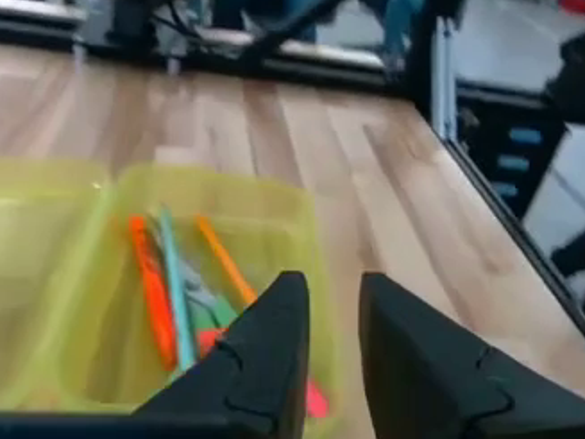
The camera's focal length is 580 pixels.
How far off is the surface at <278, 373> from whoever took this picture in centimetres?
6.7
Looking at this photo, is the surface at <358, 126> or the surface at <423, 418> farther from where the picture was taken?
surface at <358, 126>
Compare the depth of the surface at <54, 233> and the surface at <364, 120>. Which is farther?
surface at <364, 120>
